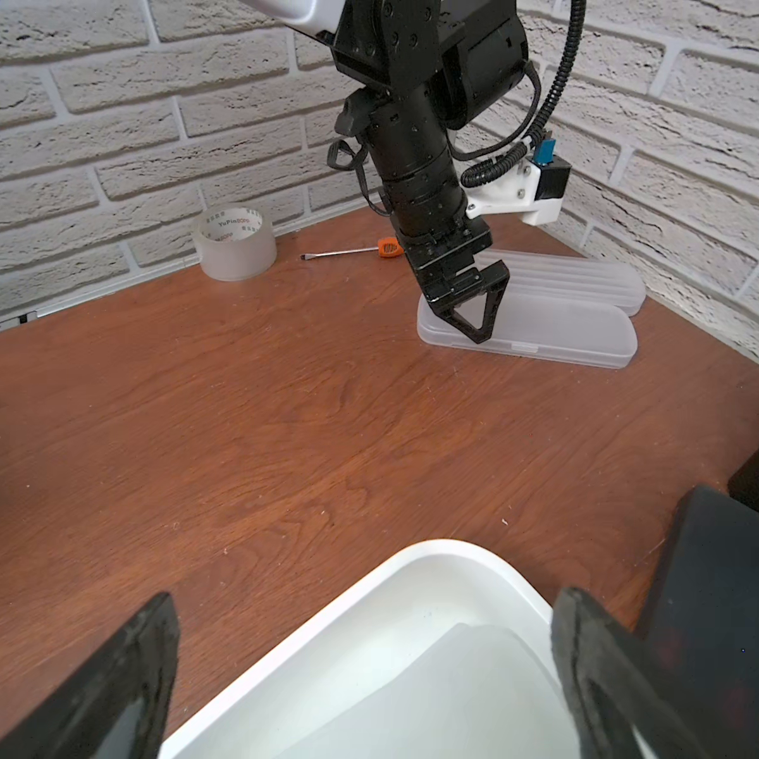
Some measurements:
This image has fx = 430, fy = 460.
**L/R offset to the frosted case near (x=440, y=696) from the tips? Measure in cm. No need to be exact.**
4 right

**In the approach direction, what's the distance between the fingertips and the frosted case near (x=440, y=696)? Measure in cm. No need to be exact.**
7

